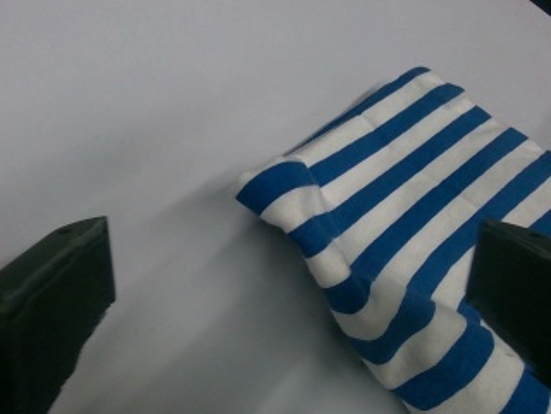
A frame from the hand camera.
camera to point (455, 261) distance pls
15.0 cm

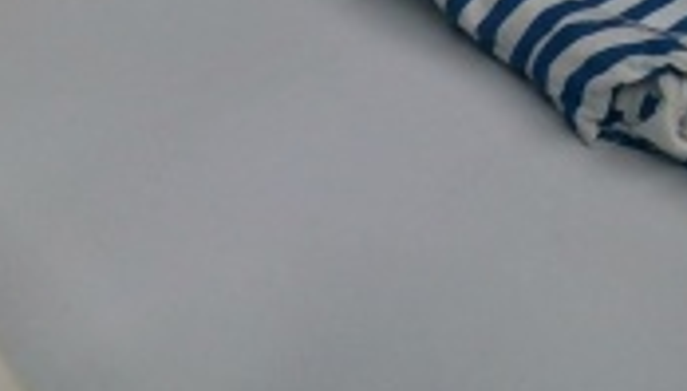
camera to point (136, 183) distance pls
29.8 cm

